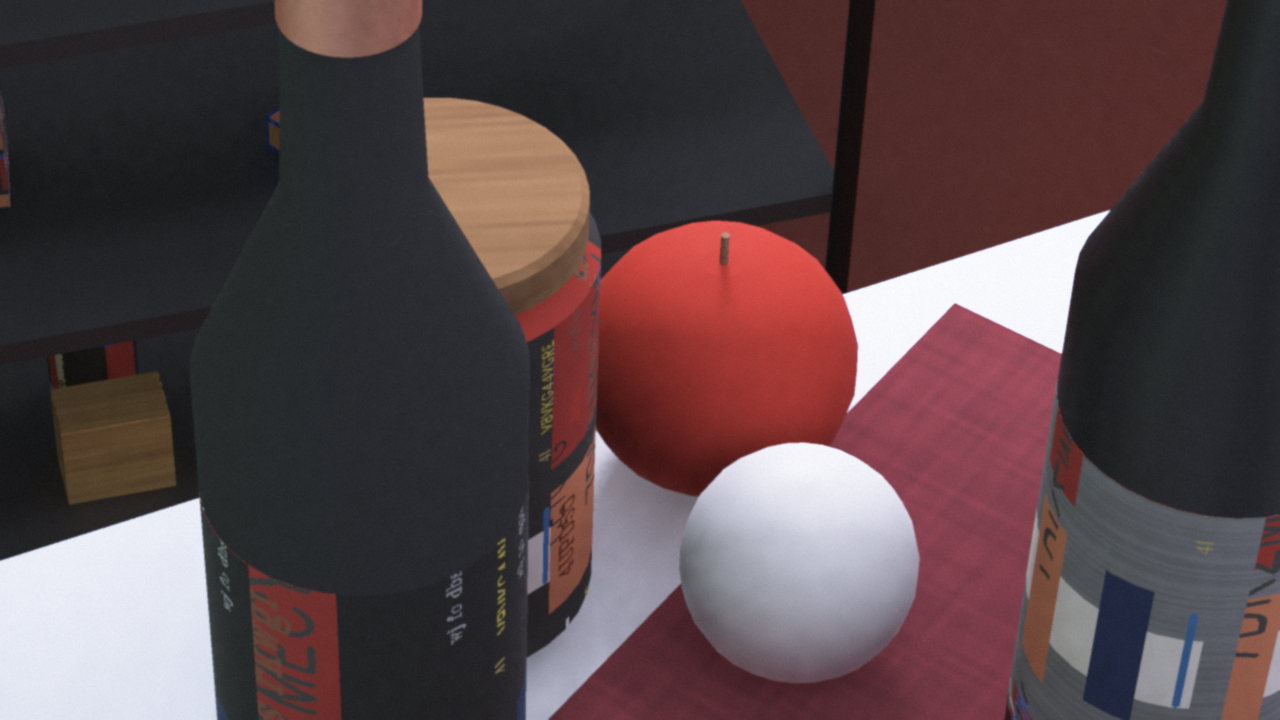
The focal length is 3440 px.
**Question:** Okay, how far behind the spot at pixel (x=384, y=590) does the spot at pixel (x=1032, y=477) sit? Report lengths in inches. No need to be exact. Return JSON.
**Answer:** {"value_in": 10}

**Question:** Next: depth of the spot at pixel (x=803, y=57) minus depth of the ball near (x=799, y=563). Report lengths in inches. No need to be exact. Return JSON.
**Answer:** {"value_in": 70}

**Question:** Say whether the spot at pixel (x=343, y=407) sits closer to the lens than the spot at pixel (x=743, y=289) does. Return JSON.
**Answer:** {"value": true}

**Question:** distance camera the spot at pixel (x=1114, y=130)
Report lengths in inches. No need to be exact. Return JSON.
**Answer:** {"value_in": 104}

